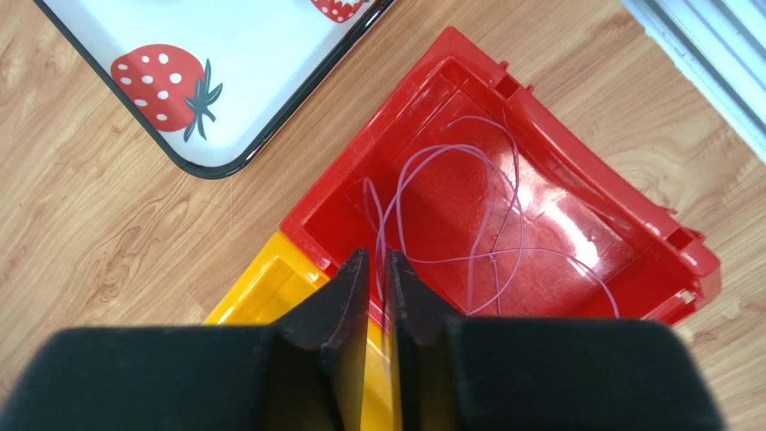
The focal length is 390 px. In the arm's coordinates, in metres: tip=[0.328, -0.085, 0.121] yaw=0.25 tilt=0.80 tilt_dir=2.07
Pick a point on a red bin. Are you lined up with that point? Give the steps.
Red bin: at (584, 148)
Where the gripper would land if it went straight down: (417, 223)
Offset right in the picture ≈ 0.078 m
Offset up in the picture ≈ 0.042 m
Picture right, in the arm's axes = (cos(yaw), sin(yaw)) = (cos(0.25), sin(0.25)) = (0.969, 0.247)
Picture up, in the arm's axes = (-sin(yaw), cos(yaw)) = (-0.247, 0.969)
Move = offset right · picture right + offset up · picture up = 0.078 · (0.969, 0.247) + 0.042 · (-0.247, 0.969) = (0.065, 0.060) m
New position = tip + move = (0.328, -0.085) + (0.065, 0.060) = (0.393, -0.025) m
Distance to move = √(0.065² + 0.060²) = 0.088 m
Lined up (within 0.02 m)? 0.088 ≥ 0.02, so no
